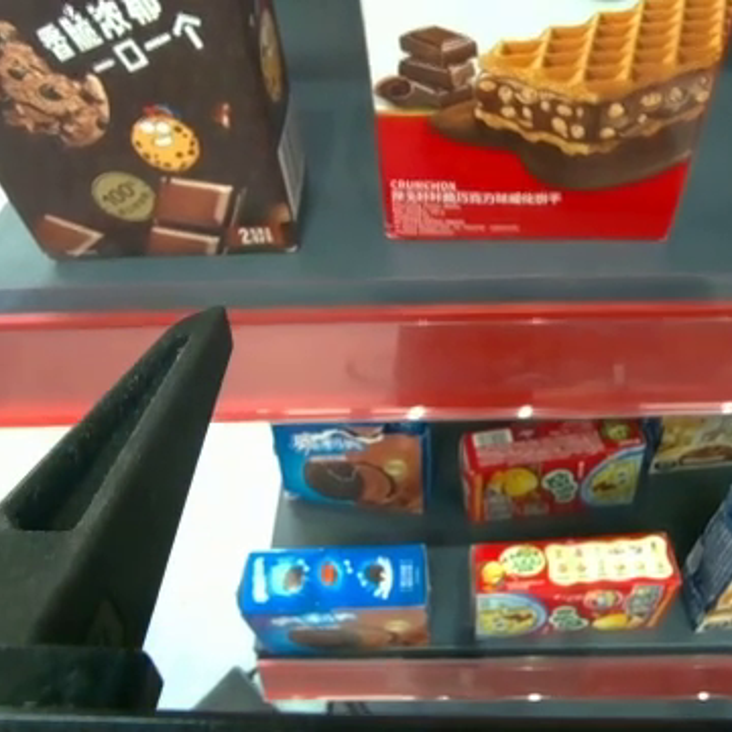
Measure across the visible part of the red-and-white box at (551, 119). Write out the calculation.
Physical span ≈ 9.4 cm
Edge pixels: (379, 119), (702, 119)
Span in pixels = 702 − 379 = 323 px
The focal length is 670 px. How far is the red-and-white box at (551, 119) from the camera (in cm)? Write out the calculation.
Distance from the camera = focal length × physical span / span in pixels = 670 × 9.4 / 323 = 19.5 cm
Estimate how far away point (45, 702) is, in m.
0.063
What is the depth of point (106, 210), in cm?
21.2
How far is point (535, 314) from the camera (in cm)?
21.1
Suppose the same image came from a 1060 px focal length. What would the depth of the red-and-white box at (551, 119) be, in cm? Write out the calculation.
Distance from the camera = focal length × physical span / span in pixels = 1060 × 9.4 / 323 = 30.8 cm
